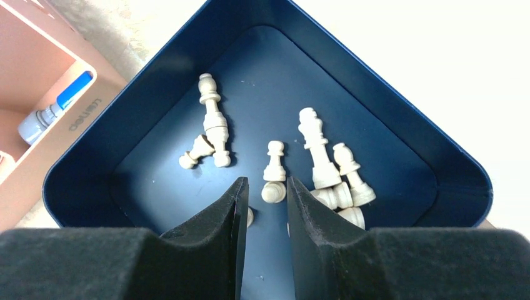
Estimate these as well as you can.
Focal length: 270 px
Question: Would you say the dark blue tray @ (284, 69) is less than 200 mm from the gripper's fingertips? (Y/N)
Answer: Y

